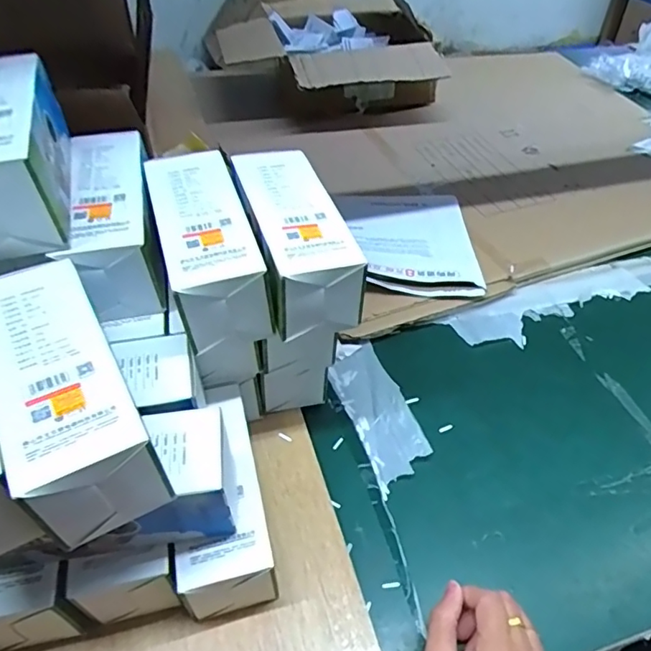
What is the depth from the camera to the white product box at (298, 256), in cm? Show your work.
Opposite edges: (284, 150), (337, 332)
Physical size parallel to the image plane ≈ 16.4 cm
Size in pixels = √((337 - 284)² + (332 - 150)²) = 190 px
Focal length ≈ 540 px
Depth = focal length · physical size / size in pixels = 540 · 16.4 / 190 = 46.6 cm
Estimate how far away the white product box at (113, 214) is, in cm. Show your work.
Opposite edges: (87, 135), (115, 321)
Physical size parallel to the image plane ≈ 16.1 cm
Size in pixels = √((115 - 87)² + (321 - 135)²) = 188 px
Depth = focal length · physical size / size in pixels = 540 · 16.1 / 188 = 46.2 cm
